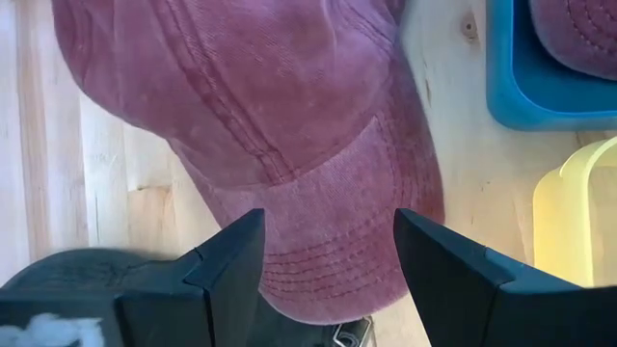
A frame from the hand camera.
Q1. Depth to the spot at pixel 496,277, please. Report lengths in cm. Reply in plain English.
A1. From the viewpoint of this photo, the spot at pixel 496,277 is 6 cm away.

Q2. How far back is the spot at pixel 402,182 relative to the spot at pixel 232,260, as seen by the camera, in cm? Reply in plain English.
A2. The front-to-back separation from the spot at pixel 232,260 back to the spot at pixel 402,182 is 11 cm.

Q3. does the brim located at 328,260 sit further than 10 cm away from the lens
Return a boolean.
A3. true

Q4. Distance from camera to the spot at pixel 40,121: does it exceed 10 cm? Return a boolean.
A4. true

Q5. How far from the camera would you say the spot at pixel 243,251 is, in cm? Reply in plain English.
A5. Along the camera's viewing axis, the spot at pixel 243,251 is 8 cm out.

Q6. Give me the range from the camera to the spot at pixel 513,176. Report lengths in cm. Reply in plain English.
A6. As far as I can tell, the spot at pixel 513,176 is 17 cm from the camera.

